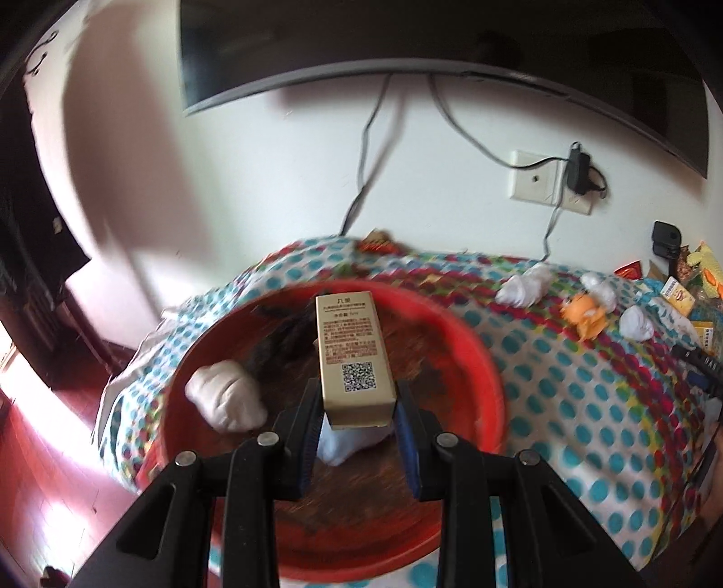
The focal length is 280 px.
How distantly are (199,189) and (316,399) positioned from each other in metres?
0.582

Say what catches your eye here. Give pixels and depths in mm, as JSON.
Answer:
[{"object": "red basin", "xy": [470, 362], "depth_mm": 269}, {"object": "beige box", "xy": [353, 357], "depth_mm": 124}]

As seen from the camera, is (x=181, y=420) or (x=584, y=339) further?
(x=584, y=339)

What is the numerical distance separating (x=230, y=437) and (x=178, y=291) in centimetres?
65.1

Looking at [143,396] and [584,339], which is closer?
[584,339]

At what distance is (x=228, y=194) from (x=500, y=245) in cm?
53.9

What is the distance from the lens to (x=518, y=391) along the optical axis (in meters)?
0.250

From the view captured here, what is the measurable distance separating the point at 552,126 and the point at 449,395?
448 mm

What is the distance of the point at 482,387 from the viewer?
241 millimetres

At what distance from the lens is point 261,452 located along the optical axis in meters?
0.068

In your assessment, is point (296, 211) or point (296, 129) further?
point (296, 211)

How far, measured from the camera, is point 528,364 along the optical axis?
0.896 feet

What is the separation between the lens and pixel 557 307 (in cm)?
34.6

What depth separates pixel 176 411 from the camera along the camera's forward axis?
225mm

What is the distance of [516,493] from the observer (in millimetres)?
53

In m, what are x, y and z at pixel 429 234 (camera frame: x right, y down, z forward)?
(0.131, -0.140, 0.474)

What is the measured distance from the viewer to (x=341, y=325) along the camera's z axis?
13.5 cm

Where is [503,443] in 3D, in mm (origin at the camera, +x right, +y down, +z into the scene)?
(113, 102, 176)
